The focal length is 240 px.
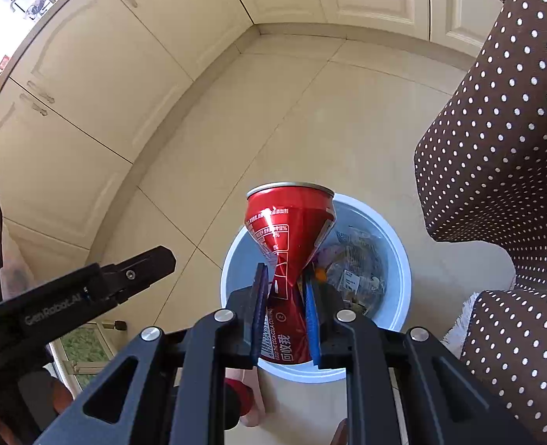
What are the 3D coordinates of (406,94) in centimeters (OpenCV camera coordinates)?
(39.7, -38.2, 56.7)

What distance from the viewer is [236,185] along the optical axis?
27.48 inches

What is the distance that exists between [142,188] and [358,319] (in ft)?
3.333

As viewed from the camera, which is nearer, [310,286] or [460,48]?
[310,286]

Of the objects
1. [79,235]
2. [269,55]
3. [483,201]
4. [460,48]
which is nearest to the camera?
[483,201]

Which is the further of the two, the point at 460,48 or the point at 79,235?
the point at 79,235

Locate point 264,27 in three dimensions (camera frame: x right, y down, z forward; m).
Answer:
(-0.058, -0.933, 0.877)

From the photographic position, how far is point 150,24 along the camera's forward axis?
1.812ft

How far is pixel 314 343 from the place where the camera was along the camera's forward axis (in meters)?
0.075

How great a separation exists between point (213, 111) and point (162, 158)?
283 millimetres

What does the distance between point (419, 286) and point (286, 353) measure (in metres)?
0.463

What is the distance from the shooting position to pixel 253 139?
0.726m

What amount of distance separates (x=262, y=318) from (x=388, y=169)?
0.557 metres

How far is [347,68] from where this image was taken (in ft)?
2.213

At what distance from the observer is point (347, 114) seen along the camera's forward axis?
62.2 centimetres

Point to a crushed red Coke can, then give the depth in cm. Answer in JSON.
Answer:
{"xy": [289, 234], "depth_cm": 10.8}

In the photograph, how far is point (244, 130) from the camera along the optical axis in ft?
2.476

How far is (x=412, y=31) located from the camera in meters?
0.493
